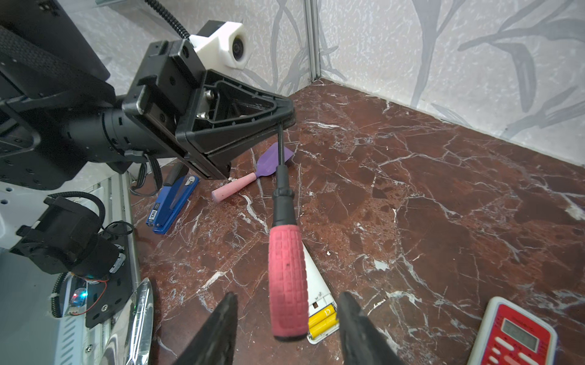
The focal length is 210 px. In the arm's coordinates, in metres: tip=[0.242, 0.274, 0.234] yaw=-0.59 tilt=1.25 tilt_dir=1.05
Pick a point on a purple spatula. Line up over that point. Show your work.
Purple spatula: at (267, 164)
Spot straight below the gripper: (286, 308)
Offset right in the image: about -0.079 m
Offset up in the image: about 0.342 m
Image right, in the arm's axes = (cos(yaw), sin(yaw)) = (cos(-0.59), sin(-0.59)) = (0.831, -0.556)
Image up, in the arm's axes = (-sin(yaw), cos(yaw)) = (0.556, 0.831)
Move = offset right * image right + offset up * image up = -0.079 * (0.831, -0.556) + 0.342 * (0.556, 0.831) = (0.125, 0.328) m
New position = tip + move = (0.242, 0.274) + (0.125, 0.328) = (0.367, 0.602) m
Distance to move = sqrt(0.125^2 + 0.328^2) = 0.351 m
Lined up already (within 0.02 m)? 0.351 >= 0.02, so no
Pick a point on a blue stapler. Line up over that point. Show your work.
Blue stapler: at (177, 189)
Spot straight below the gripper: (286, 308)
Offset right in the image: about -0.282 m
Offset up in the image: about 0.293 m
Image right, in the arm's axes = (cos(yaw), sin(yaw)) = (cos(-0.59), sin(-0.59)) = (0.831, -0.556)
Image up, in the arm's axes = (-sin(yaw), cos(yaw)) = (0.556, 0.831)
Move = offset right * image right + offset up * image up = -0.282 * (0.831, -0.556) + 0.293 * (0.556, 0.831) = (-0.071, 0.400) m
New position = tip + move = (0.242, 0.274) + (-0.071, 0.400) = (0.171, 0.674) m
Distance to move = sqrt((-0.071)^2 + 0.400^2) = 0.406 m
Lined up already (within 0.02 m)? 0.406 >= 0.02, so no
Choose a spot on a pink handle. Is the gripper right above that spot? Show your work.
Pink handle: at (287, 274)
Spot straight below the gripper: (286, 308)
Offset right in the image: about 0.001 m
Offset up in the image: about 0.014 m
Image right, in the arm's axes = (cos(yaw), sin(yaw)) = (cos(-0.59), sin(-0.59)) = (0.831, -0.556)
Image up, in the arm's axes = (-sin(yaw), cos(yaw)) = (0.556, 0.831)
Move = offset right * image right + offset up * image up = 0.001 * (0.831, -0.556) + 0.014 * (0.556, 0.831) = (0.009, 0.011) m
New position = tip + move = (0.242, 0.274) + (0.009, 0.011) = (0.251, 0.285) m
Distance to move = sqrt(0.009^2 + 0.011^2) = 0.014 m
Lined up (within 0.02 m)? 0.014 < 0.02, so yes
